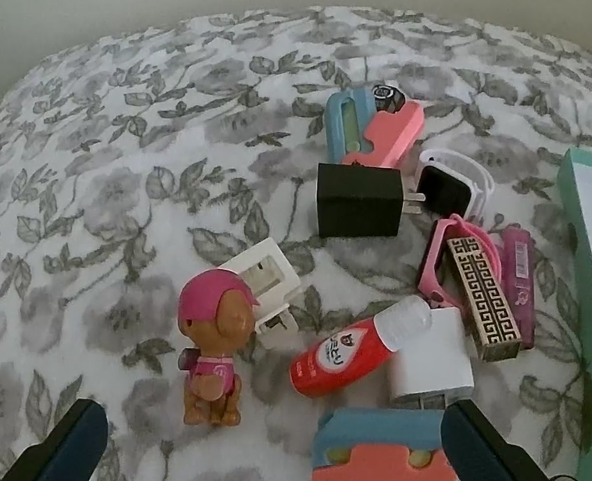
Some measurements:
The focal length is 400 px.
The range from the camera to point (327, 219) is 9.4 in.
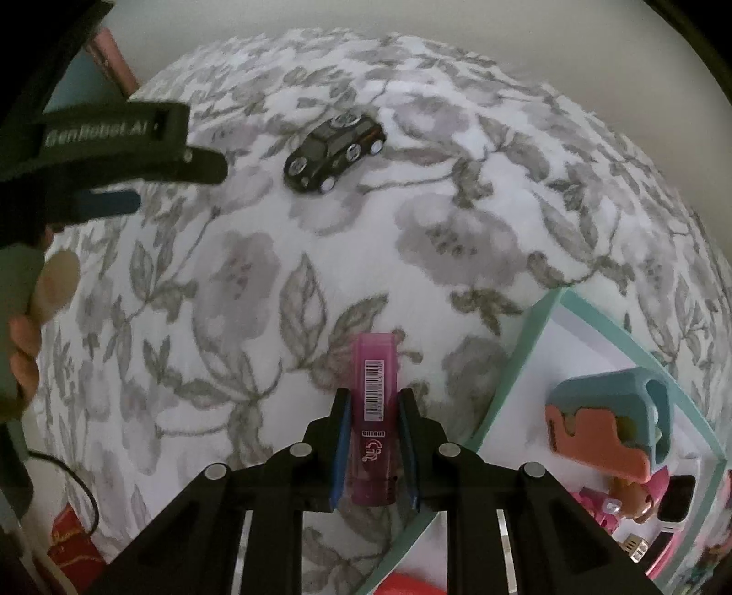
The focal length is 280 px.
The range from the camera to point (324, 401) is 5.1 in.
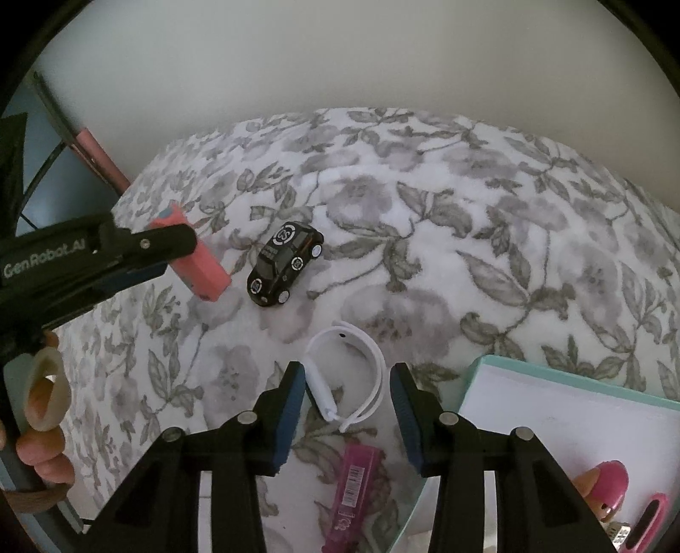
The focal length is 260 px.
The range from the camera to point (152, 180) is 16.9 in.
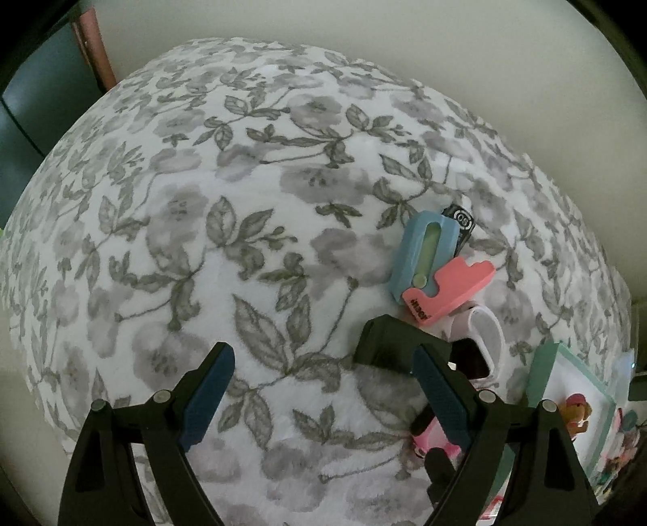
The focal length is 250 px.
The range from the camera to point (265, 287) is 6.8 in.
